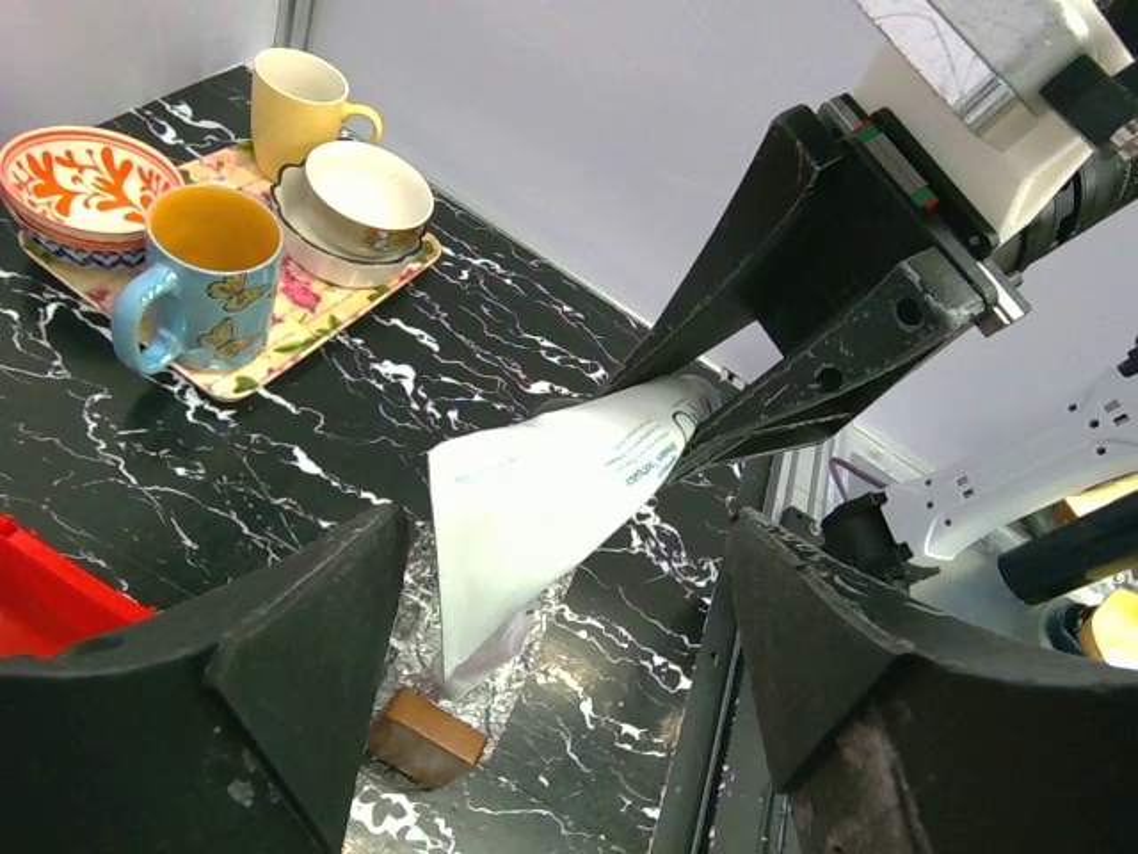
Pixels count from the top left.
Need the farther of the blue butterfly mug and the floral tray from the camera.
floral tray
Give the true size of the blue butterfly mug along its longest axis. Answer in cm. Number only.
13.3
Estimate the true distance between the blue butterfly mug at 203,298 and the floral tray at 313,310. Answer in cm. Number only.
15.0
